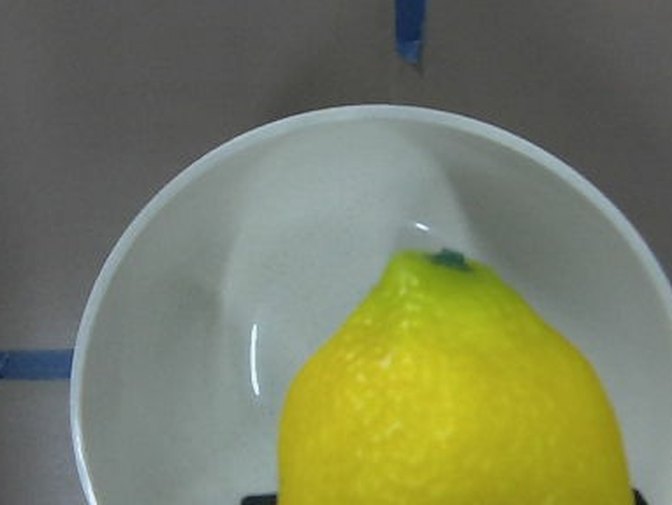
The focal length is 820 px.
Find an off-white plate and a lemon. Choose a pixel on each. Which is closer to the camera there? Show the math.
Off-white plate: at (252, 256), depth ≈ 24.2 cm
Lemon: at (454, 497), depth ≈ 11.7 cm
Depths: 11.7 < 24.2
Closer: lemon
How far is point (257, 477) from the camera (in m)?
0.247
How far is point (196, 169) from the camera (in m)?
0.193
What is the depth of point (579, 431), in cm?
12.7
